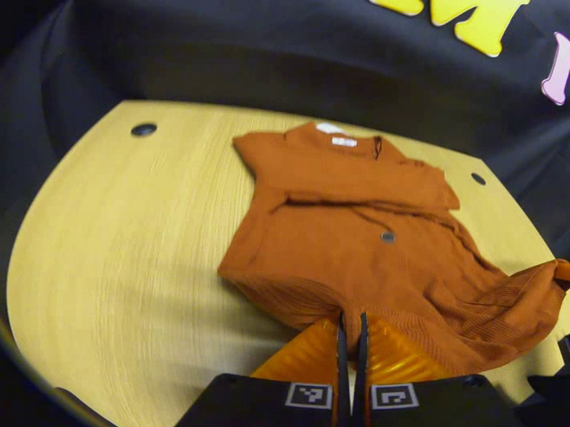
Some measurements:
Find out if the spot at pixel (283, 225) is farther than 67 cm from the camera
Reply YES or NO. NO
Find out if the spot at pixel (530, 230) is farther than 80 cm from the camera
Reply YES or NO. NO
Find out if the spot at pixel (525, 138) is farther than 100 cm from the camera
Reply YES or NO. NO
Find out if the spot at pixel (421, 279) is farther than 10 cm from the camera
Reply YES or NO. YES
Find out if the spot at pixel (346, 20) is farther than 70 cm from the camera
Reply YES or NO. NO
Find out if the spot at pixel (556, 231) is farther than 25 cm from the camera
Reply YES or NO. YES
